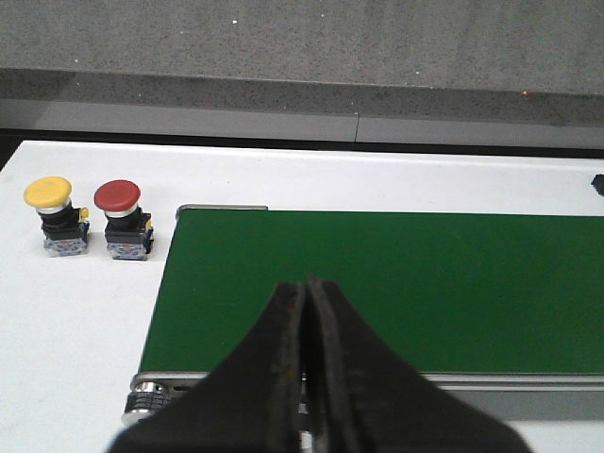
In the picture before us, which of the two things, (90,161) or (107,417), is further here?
(90,161)

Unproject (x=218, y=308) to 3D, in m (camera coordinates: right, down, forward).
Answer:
(-0.061, 0.074, 0.333)

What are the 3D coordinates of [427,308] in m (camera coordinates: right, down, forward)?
(0.091, 0.075, 0.339)

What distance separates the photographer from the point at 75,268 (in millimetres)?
439

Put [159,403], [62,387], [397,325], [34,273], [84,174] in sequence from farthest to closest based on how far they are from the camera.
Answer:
[84,174], [34,273], [62,387], [397,325], [159,403]

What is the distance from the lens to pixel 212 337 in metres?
0.316

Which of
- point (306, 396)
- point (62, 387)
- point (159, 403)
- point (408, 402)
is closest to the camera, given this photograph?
point (408, 402)

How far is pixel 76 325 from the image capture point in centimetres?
39.5

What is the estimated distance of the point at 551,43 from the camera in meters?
0.618

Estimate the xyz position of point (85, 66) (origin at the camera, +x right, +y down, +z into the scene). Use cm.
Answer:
(-24.3, -15.5, 52.1)

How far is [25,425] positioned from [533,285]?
38.9 cm

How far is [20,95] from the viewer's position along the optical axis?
54.2 cm

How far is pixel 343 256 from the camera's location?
0.372 metres

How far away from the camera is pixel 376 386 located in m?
0.069

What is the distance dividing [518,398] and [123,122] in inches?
19.75

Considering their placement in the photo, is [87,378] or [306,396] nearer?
[306,396]

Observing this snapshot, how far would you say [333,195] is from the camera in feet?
1.729

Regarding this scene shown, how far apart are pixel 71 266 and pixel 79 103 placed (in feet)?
0.697

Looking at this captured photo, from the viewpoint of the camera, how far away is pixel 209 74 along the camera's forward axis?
0.522 m

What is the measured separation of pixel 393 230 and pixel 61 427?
29.2 cm

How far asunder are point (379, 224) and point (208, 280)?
0.152 m

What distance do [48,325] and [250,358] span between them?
384 mm

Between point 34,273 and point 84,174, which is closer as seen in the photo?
point 34,273
